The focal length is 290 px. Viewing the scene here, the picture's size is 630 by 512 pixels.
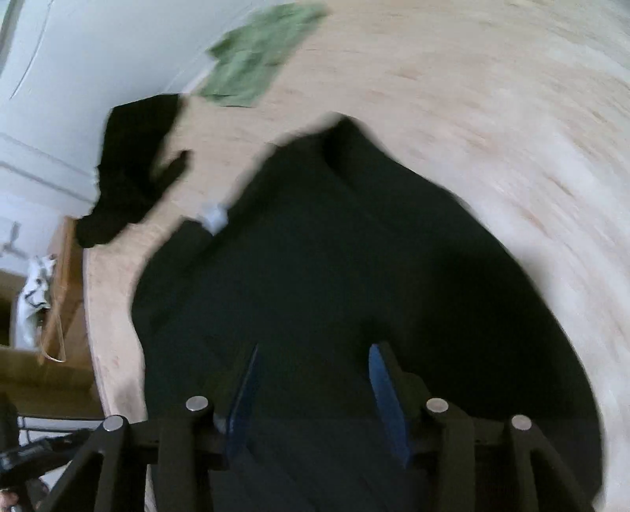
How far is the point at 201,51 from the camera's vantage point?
0.462 meters

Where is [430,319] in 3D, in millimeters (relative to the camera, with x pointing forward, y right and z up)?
(185, 74, -31)

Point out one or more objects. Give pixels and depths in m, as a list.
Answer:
- black garment [130,169]: 0.445 m

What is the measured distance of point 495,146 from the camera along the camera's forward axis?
209 mm

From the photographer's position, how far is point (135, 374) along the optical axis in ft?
1.252

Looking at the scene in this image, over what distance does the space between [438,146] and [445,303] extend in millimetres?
146

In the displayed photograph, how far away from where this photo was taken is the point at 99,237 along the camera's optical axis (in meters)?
0.473

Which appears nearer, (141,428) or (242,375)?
(141,428)

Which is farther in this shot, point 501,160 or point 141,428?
point 501,160

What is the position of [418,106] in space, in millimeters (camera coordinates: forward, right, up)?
(255, 100, 171)

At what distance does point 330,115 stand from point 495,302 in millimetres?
267

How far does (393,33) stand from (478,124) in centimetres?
21.4

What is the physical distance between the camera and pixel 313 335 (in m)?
0.248

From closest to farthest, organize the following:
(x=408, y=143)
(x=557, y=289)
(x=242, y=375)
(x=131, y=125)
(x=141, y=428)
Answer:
(x=141, y=428) → (x=242, y=375) → (x=557, y=289) → (x=408, y=143) → (x=131, y=125)

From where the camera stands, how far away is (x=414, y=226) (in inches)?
9.01

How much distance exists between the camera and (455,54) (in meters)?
0.246

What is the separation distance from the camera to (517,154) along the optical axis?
0.197 m

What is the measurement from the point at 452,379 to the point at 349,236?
5.07 inches
